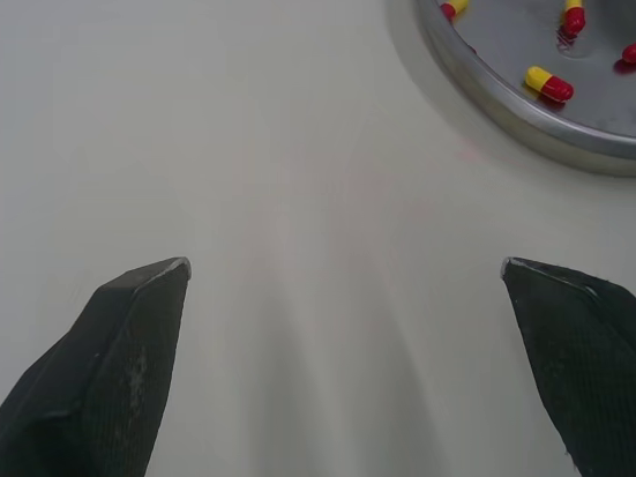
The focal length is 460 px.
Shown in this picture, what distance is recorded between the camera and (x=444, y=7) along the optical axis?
0.208 m

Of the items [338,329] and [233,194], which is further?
[233,194]

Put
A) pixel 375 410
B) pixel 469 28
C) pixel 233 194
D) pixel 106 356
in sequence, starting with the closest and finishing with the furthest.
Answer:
pixel 106 356 < pixel 375 410 < pixel 233 194 < pixel 469 28

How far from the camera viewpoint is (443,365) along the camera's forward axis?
0.144 m

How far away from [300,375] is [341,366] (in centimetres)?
1.3

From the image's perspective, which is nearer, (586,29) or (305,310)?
(305,310)

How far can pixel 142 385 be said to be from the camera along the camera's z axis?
7.2 cm

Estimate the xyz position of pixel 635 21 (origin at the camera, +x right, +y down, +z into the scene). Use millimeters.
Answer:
(142, -97, 202)

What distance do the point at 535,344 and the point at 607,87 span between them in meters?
0.152

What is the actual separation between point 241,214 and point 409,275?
2.63 inches

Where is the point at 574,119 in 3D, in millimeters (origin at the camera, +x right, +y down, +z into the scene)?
(103, -48, 182)

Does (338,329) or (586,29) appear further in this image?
(586,29)

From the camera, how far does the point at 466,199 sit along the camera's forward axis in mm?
169

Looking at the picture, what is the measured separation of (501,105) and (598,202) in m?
0.049

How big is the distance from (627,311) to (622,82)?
0.163 metres

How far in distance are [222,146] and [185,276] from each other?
0.103 metres

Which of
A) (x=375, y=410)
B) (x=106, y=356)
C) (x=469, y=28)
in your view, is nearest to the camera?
(x=106, y=356)

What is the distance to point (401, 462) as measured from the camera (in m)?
0.134

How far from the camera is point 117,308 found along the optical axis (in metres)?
0.069

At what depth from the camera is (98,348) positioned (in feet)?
0.201

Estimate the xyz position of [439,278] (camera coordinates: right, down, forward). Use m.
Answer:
(0.041, 0.014, 0.157)

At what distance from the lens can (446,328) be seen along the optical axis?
0.149 m

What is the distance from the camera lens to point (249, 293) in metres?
0.161
